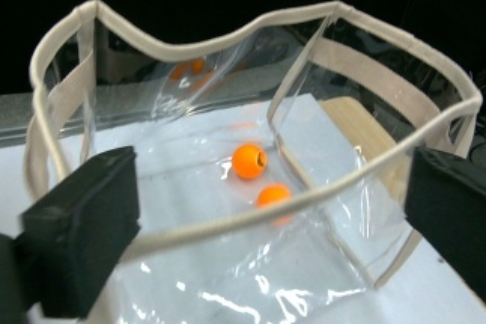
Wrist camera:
Edge to edge, the orange ball at (249, 155) spans 38 mm.
The distance from the camera to the orange ball at (249, 155) is 368 mm.
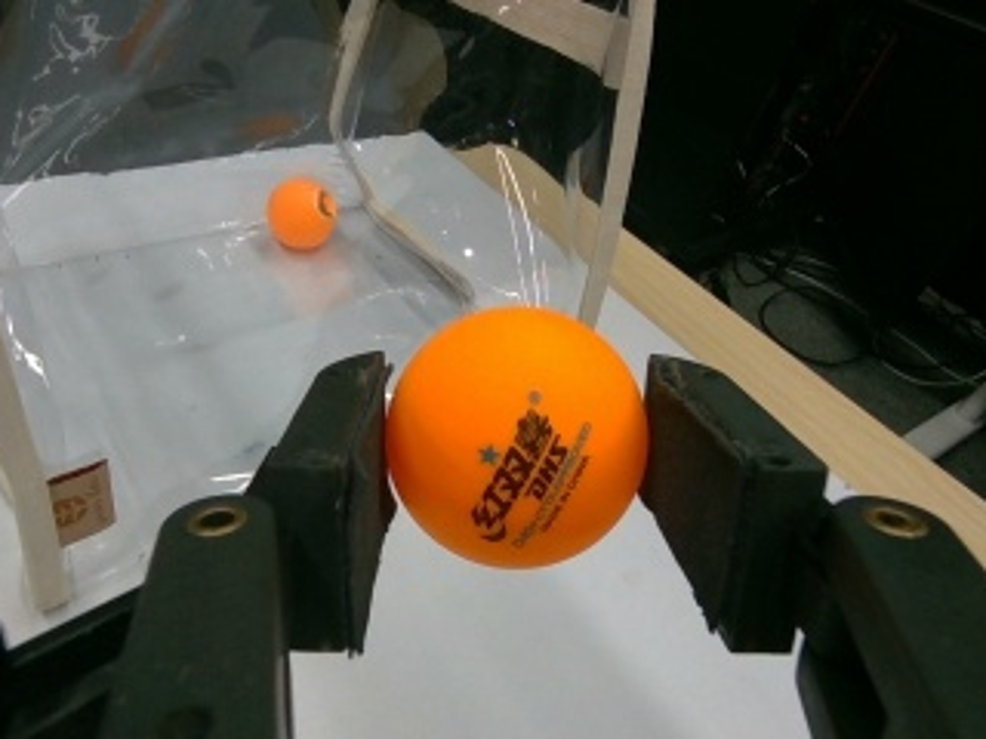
Edge to edge, the ball at (300, 204) spans 38 mm.
The distance from the camera to the ball at (300, 204) is 379 mm.
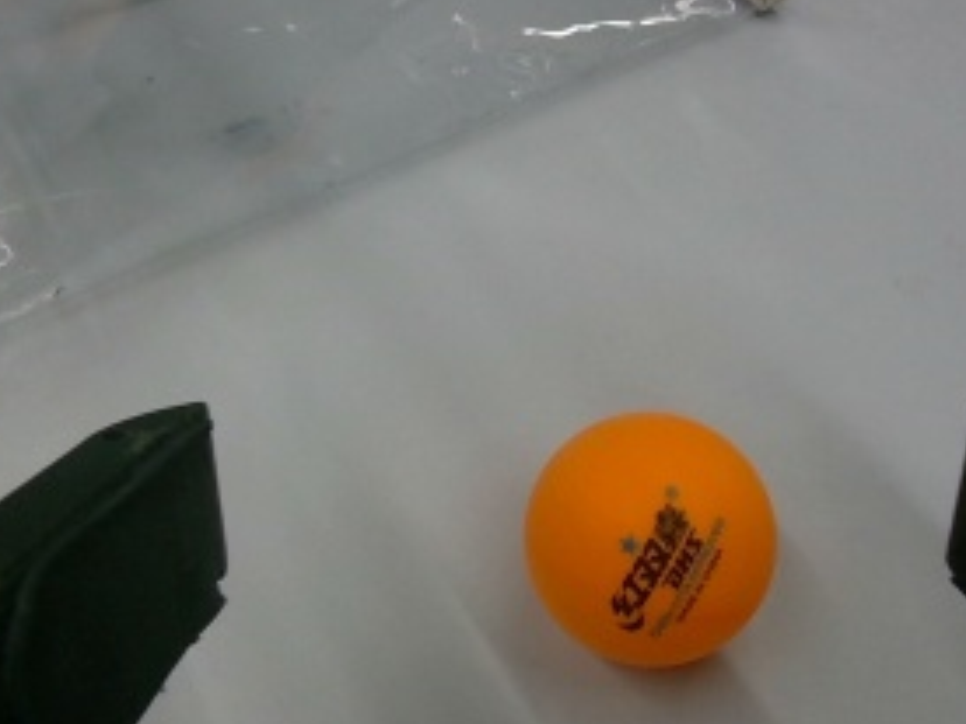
The distance from the camera to the ball is 104 mm.
